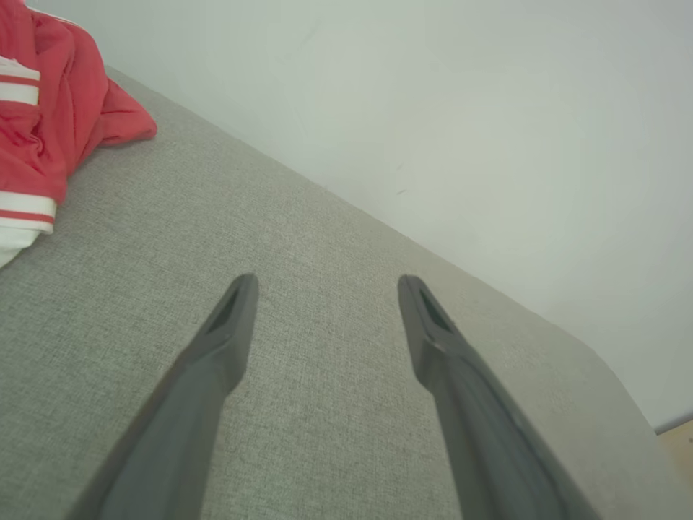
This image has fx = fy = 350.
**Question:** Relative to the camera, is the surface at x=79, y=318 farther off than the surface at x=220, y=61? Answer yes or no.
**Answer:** No.

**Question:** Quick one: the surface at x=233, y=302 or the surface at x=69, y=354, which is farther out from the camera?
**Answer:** The surface at x=69, y=354.

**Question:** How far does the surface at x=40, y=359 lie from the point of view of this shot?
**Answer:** About 5.5in.

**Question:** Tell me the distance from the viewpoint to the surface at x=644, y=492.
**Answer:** About 14.4in.

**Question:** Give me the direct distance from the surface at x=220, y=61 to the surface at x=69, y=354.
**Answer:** About 20.7in.

